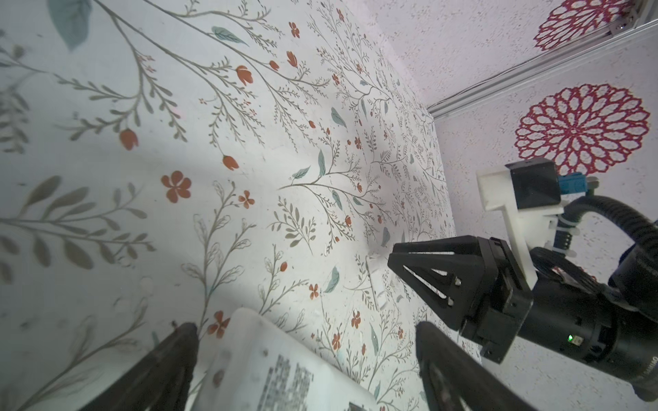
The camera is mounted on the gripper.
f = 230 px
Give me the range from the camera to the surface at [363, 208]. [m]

0.287

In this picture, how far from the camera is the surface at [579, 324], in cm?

17.1

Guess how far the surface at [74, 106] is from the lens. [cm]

10.7

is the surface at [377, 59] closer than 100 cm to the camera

Yes.

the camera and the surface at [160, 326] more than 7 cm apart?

Yes.

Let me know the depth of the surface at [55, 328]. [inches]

3.5

